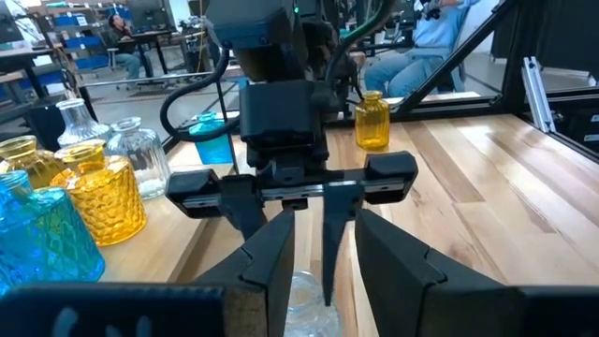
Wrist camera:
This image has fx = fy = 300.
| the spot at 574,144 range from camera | 0.485 metres |
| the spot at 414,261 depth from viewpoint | 0.067 metres |
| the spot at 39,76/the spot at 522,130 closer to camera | The spot at 522,130 |
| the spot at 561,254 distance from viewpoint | 0.296 metres |
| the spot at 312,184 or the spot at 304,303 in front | The spot at 312,184 |
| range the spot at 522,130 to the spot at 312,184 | 0.531 metres |
